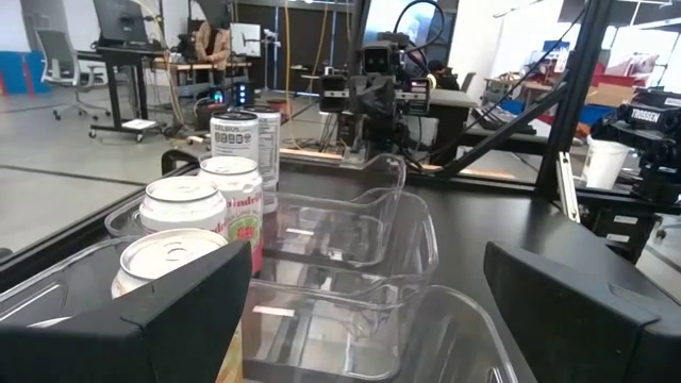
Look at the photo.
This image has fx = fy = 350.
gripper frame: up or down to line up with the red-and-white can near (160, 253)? down
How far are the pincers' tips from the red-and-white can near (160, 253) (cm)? 13.4
